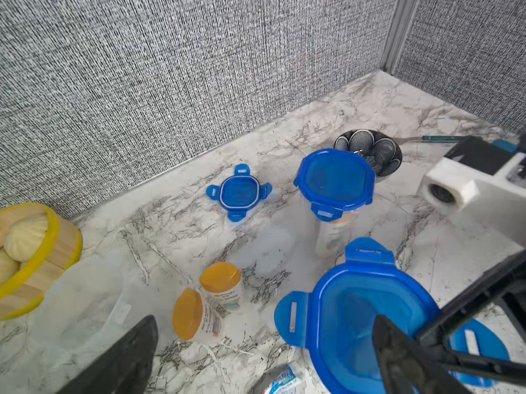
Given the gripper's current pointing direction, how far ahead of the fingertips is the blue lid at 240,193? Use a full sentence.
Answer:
Counting only the direction the gripper points, the blue lid at 240,193 is ahead of the jaw tips by 32 centimeters.
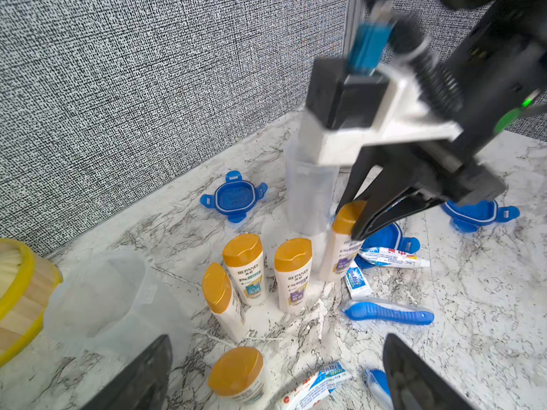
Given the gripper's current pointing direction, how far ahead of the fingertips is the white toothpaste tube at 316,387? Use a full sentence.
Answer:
Counting only the direction the gripper points, the white toothpaste tube at 316,387 is ahead of the jaw tips by 8 centimeters.
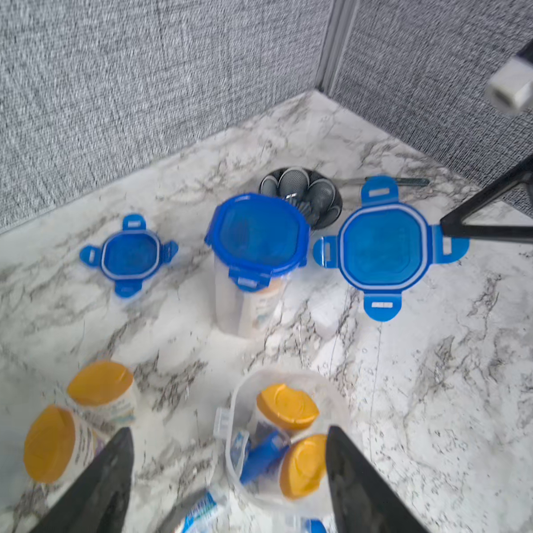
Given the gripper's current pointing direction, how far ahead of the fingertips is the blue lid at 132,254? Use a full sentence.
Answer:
Counting only the direction the gripper points, the blue lid at 132,254 is ahead of the jaw tips by 29 centimeters.
